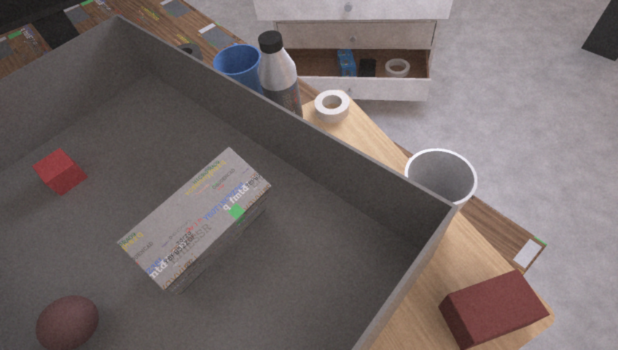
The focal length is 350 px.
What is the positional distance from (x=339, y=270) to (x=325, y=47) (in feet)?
4.339

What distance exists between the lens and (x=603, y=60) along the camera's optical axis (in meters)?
1.698

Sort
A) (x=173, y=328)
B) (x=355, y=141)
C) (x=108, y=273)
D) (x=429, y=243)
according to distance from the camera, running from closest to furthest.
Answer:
(x=429, y=243)
(x=173, y=328)
(x=108, y=273)
(x=355, y=141)

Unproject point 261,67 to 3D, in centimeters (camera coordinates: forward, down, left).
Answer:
(45.3, -14.1, 6.2)

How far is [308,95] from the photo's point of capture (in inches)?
23.42

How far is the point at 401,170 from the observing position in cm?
48.6

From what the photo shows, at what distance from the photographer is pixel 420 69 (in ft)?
5.159

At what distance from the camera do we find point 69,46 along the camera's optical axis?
541mm

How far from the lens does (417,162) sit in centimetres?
38.7

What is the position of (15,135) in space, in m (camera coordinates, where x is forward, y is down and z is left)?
(0.545, -0.063, 0.462)

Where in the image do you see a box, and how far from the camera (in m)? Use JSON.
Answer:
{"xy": [197, 222], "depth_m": 0.348}

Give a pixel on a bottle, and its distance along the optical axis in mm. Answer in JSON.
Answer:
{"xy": [278, 73], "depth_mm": 449}

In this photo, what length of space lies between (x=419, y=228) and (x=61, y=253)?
0.459m

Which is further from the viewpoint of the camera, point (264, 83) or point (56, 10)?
point (56, 10)

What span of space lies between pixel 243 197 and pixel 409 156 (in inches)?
10.15

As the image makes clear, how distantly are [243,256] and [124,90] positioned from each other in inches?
16.65

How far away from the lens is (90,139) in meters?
0.578

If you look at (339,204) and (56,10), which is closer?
(339,204)

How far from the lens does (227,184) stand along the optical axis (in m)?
0.367
